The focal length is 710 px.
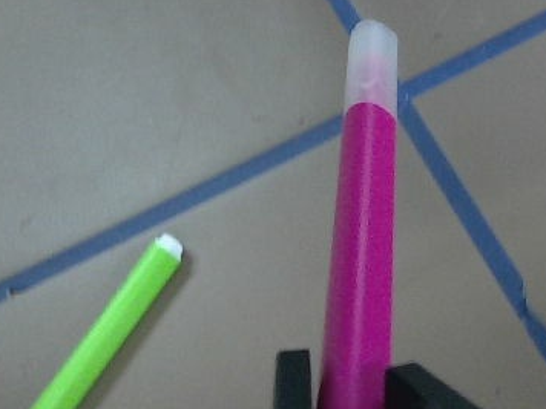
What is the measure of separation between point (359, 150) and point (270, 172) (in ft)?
0.49

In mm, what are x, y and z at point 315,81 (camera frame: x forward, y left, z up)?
(352, -21, 61)

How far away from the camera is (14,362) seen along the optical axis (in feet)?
1.10

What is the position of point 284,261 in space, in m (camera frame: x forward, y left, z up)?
(0.323, -0.005, -0.025)

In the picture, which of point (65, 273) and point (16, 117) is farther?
point (16, 117)

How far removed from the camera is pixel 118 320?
317 millimetres

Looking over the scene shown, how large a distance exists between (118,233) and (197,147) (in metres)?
0.06

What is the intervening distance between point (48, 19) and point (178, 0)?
78 millimetres

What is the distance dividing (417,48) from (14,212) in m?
0.22

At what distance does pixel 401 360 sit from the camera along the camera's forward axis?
297 millimetres

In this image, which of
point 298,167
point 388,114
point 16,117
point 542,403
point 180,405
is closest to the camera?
point 388,114

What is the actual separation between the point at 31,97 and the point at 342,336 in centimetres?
28.5

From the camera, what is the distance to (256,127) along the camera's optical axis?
0.35 metres

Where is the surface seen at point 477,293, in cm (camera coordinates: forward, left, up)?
(29.9, -8.6, -3.7)

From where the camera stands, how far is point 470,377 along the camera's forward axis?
0.950 ft

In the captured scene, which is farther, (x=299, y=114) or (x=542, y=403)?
(x=299, y=114)

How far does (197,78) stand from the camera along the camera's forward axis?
14.48 inches

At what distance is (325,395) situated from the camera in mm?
150

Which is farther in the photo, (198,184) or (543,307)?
(198,184)

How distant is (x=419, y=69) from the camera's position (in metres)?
0.34

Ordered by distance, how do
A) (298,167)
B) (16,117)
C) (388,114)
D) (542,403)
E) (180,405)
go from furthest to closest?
(16,117) → (298,167) → (180,405) → (542,403) → (388,114)

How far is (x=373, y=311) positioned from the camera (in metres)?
0.16

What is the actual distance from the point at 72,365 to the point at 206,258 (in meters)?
0.07
